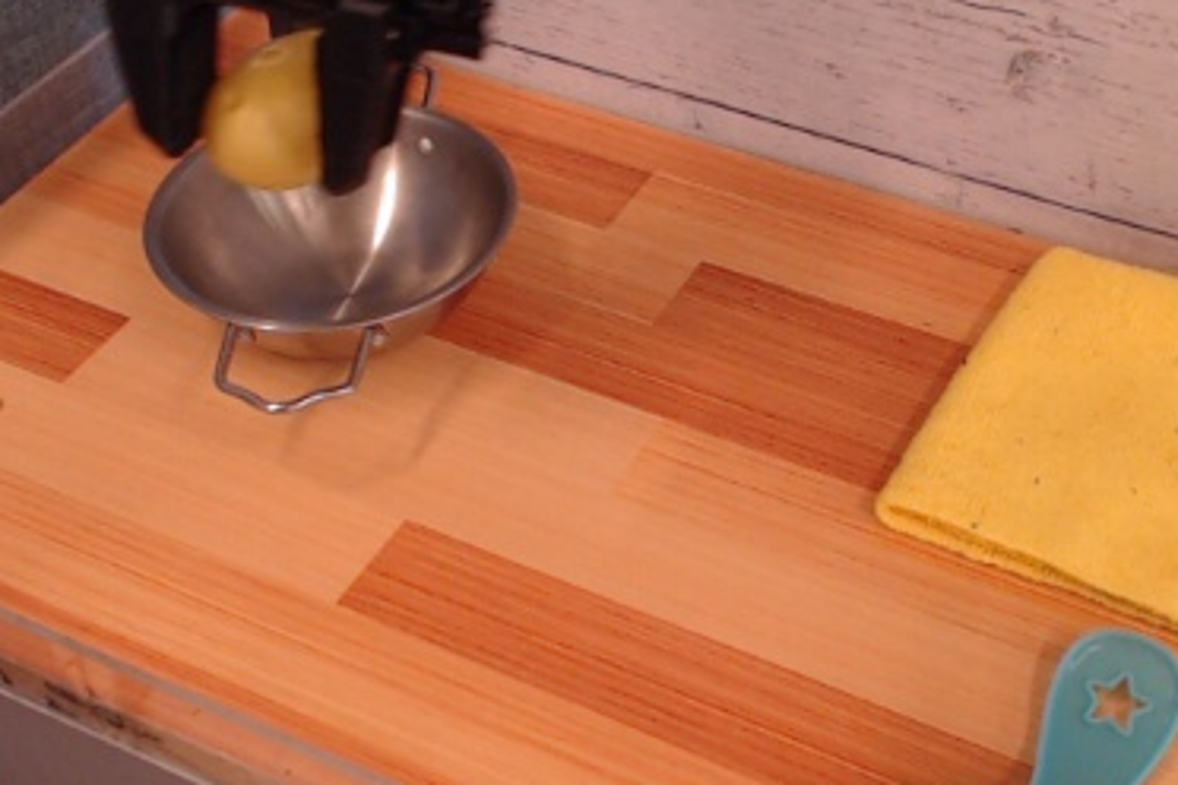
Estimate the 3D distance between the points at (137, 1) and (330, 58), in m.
0.044
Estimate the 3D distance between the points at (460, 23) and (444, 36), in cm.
0.5
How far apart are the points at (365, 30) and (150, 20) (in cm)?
5.0
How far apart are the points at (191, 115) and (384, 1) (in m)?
0.069
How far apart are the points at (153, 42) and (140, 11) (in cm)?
0.8
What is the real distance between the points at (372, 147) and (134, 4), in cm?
5.9
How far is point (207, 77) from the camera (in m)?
0.457
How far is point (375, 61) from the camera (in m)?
0.416
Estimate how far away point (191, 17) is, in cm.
44.2
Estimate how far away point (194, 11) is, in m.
0.440
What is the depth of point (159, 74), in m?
0.430
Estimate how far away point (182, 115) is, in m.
0.446
